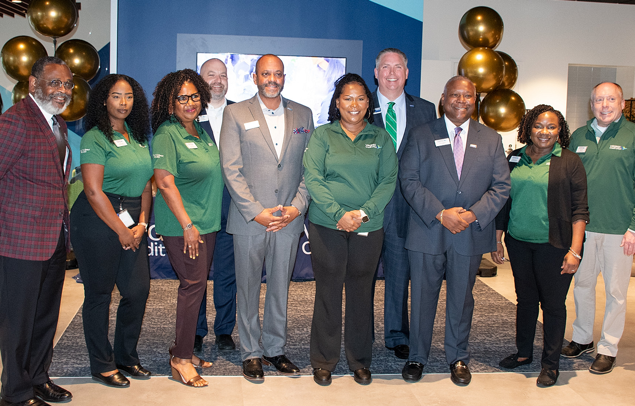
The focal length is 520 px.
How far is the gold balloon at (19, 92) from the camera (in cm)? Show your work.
Endpoints: (19, 81), (18, 101)
True size: about 21.2 cm
Size in pixels = sqrt((19 - 18)^2 + (101 - 81)^2) = 20 px
Distance = focal length * true size / size in pixels = 520 * 21.2 / 20 = 551.2 cm
